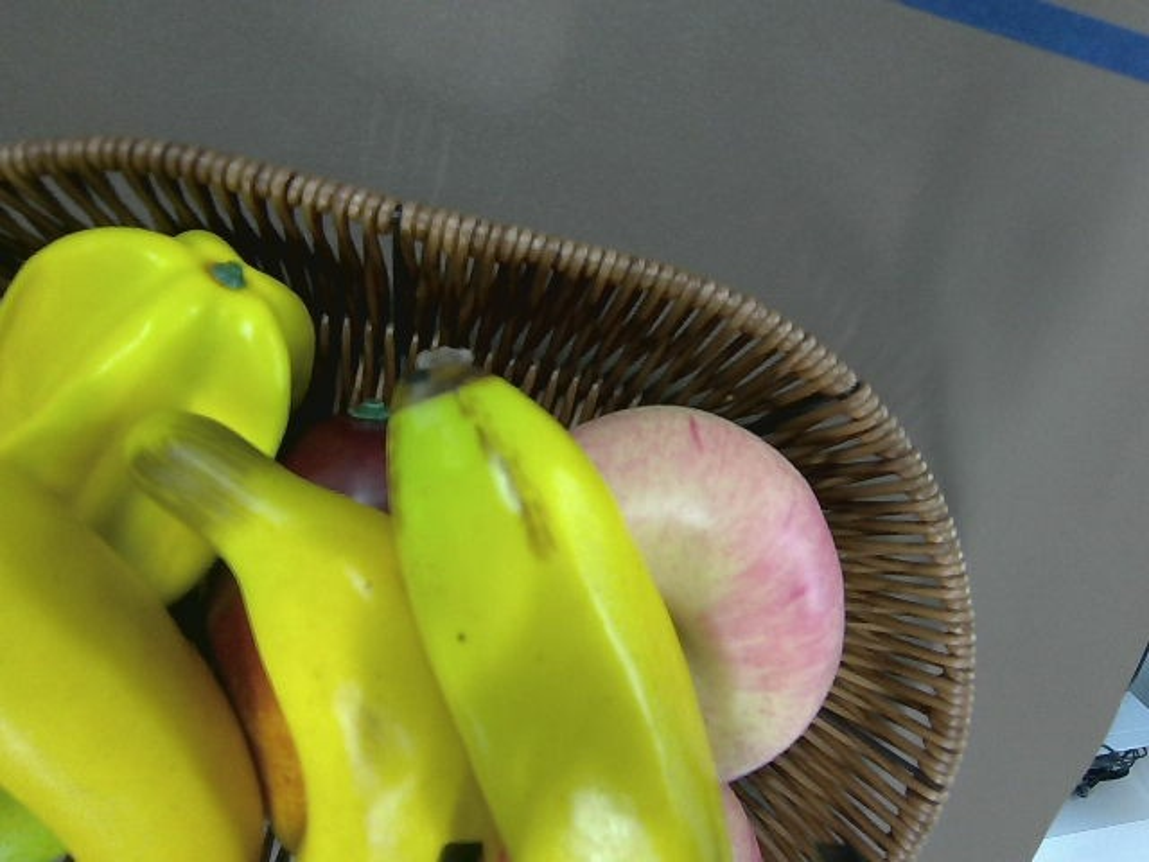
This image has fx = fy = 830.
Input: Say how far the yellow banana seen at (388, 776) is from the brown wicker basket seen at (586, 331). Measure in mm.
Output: Approx. 110mm
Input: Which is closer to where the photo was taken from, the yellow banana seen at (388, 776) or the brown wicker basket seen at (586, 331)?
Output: The yellow banana
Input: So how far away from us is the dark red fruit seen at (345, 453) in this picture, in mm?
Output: Approx. 181mm
